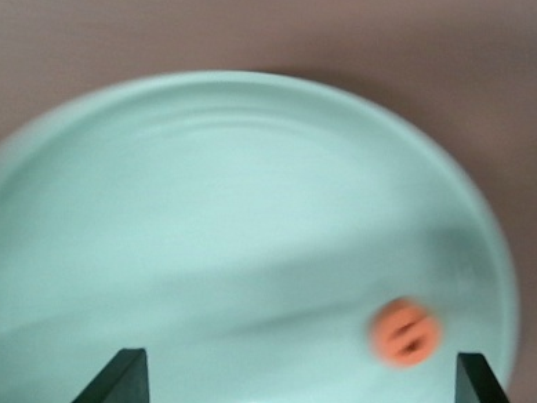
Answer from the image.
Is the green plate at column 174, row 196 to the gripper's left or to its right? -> Left.
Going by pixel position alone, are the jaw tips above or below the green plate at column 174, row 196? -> Below.
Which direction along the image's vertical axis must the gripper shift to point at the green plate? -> Up.
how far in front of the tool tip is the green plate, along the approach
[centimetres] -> 3.2 cm.
